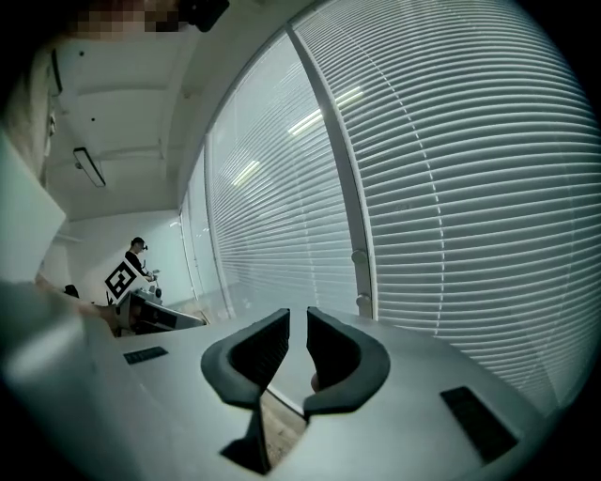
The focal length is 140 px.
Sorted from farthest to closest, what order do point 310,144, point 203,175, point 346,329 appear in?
1. point 203,175
2. point 310,144
3. point 346,329

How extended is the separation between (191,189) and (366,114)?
204.8 cm

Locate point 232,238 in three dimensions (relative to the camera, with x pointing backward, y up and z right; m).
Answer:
(-0.788, -0.001, -0.391)

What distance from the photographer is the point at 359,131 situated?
0.28 m

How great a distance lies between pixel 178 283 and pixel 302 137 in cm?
366.8

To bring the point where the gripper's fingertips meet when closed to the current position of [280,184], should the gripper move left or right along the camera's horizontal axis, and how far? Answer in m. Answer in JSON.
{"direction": "left", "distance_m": 0.059}

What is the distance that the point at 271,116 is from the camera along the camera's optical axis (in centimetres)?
46.1

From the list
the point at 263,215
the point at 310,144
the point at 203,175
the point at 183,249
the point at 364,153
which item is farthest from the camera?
the point at 183,249

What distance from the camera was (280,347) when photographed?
0.08 meters

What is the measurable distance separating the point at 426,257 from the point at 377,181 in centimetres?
19.2

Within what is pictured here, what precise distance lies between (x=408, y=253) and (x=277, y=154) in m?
0.51

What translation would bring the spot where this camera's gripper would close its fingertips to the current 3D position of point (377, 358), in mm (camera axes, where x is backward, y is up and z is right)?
(61, 1, 41)

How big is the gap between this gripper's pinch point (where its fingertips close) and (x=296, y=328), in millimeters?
525

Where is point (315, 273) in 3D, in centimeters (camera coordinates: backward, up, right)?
(-43.1, -11.2, 5.4)

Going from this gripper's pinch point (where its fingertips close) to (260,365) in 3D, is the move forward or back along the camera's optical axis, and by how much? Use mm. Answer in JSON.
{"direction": "back", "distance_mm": 38}

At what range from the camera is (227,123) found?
0.72 meters

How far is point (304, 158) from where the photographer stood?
1.317 ft

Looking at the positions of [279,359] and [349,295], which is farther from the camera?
[349,295]

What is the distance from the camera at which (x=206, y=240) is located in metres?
1.15

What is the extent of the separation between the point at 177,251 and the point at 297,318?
3.42 m

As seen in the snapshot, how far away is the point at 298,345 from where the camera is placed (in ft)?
1.76

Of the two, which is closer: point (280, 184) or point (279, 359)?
point (279, 359)

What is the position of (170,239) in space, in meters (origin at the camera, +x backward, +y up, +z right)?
(-2.515, -0.023, -2.860)

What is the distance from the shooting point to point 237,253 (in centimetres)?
76.9

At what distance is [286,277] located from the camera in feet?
1.71

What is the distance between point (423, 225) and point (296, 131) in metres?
0.45

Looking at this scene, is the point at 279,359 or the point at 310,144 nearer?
the point at 279,359
